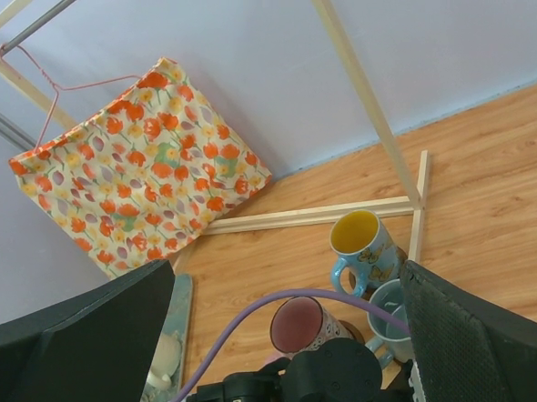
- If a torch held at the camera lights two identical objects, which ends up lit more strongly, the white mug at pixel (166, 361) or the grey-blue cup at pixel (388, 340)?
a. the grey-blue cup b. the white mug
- a
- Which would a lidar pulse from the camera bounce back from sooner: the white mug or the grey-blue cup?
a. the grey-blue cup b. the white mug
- a
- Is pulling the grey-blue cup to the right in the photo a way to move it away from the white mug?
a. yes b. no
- a
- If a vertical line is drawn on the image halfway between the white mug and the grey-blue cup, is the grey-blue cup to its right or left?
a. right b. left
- a
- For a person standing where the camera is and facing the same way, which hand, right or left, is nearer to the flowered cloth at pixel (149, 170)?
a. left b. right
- a
